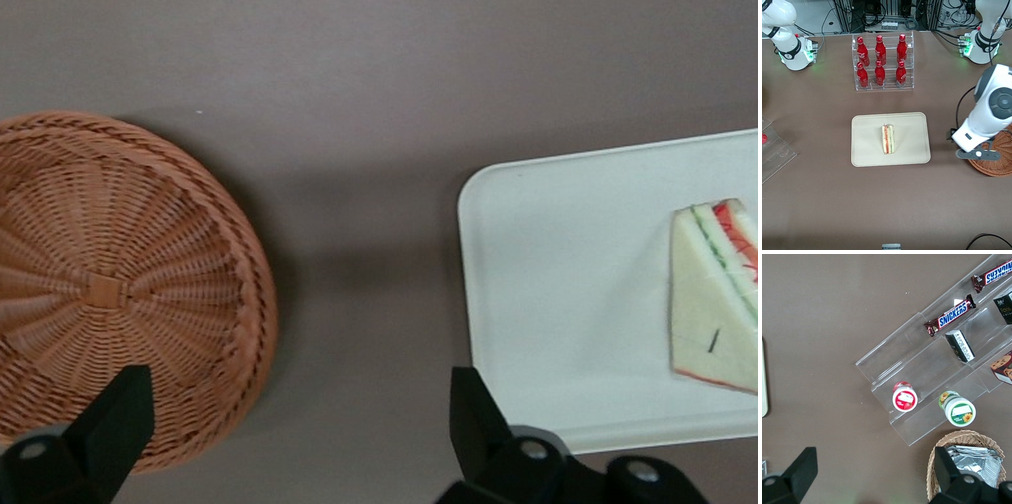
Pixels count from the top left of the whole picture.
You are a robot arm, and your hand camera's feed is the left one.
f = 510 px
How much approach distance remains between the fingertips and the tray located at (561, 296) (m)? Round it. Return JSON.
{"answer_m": 0.25}
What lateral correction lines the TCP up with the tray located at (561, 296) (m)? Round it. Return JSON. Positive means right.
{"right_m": 0.19}
